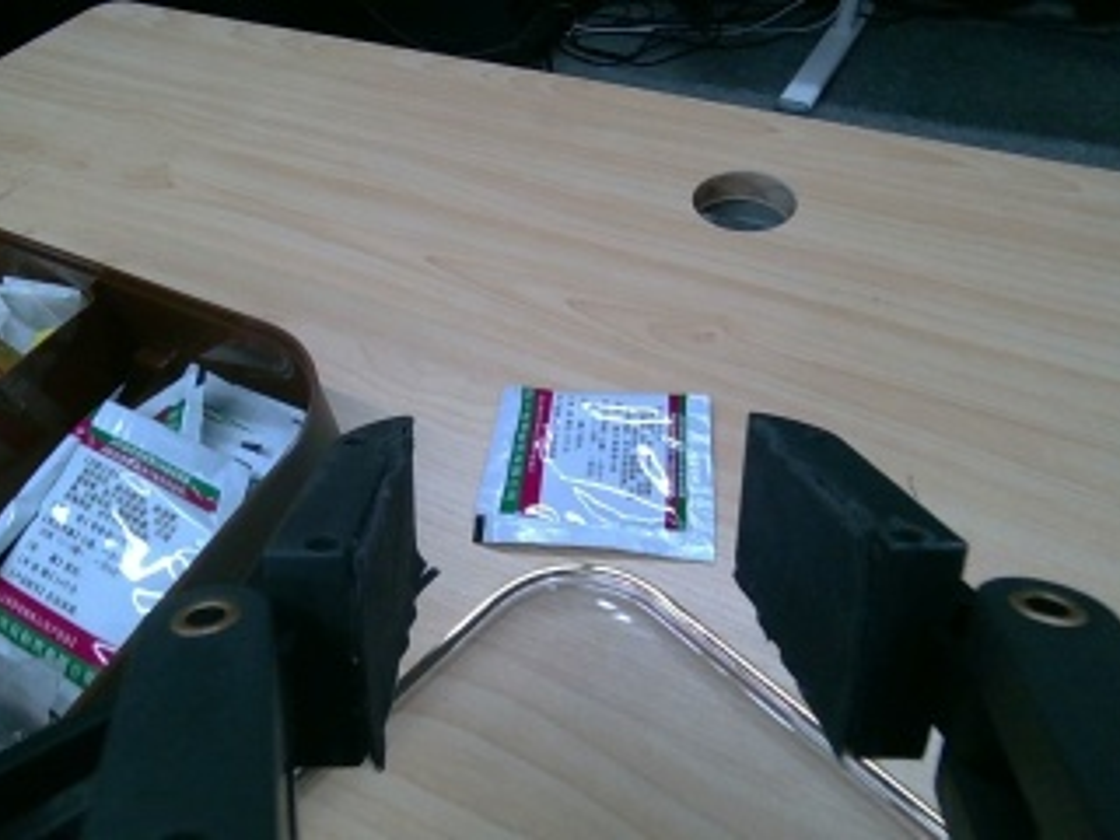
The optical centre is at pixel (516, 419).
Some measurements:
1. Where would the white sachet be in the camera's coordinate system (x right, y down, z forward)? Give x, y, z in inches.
1.2, 0.8, 10.9
